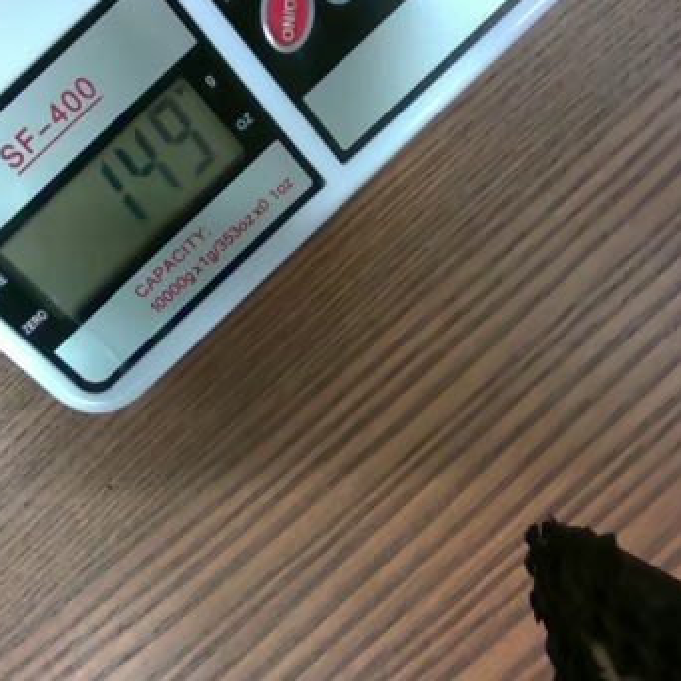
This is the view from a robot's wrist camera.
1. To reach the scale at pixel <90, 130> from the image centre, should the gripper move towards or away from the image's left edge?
towards
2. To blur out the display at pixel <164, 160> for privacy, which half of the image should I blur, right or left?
left
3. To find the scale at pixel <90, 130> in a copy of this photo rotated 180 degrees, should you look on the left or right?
right
